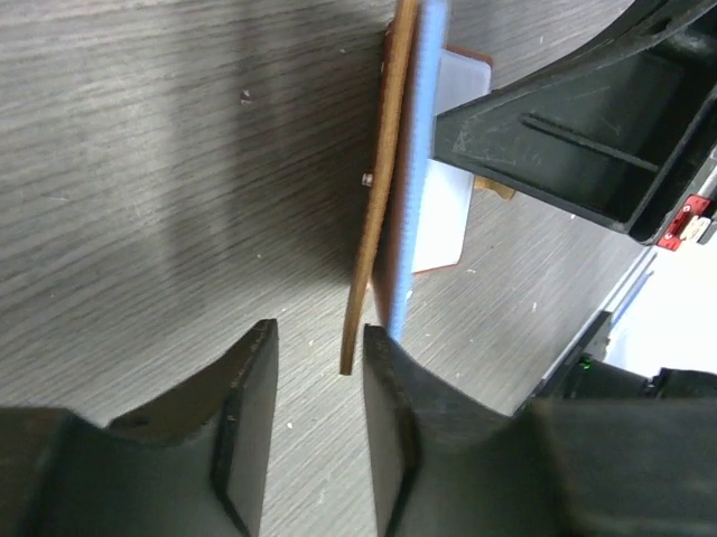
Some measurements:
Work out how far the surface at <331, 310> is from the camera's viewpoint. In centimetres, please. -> Seen from the camera, the surface at <331, 310> lies at a depth of 20.1 cm.
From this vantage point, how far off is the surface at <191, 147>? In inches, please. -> From the viewpoint of this photo, the surface at <191, 147> is 5.3 in away.
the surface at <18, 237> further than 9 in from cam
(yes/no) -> No.
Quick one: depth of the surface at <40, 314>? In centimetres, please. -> The range from the camera to the surface at <40, 314> is 11.6 cm.
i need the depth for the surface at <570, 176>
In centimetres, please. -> The distance between the lens and the surface at <570, 176> is 18.3 cm.
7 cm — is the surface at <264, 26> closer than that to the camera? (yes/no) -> No.
